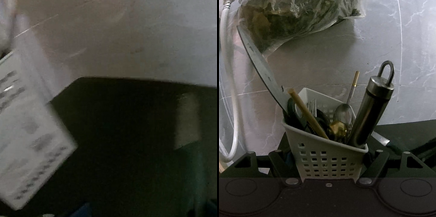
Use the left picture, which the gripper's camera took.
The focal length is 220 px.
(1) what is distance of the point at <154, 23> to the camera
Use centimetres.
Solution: roughly 27.9cm
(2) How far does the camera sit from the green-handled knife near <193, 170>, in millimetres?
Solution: roughly 163mm
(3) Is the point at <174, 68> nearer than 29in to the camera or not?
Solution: yes
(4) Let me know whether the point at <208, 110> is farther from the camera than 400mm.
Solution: no
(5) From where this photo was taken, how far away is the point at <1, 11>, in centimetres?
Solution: roughly 51.9cm
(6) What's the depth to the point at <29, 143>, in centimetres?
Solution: roughly 20.2cm
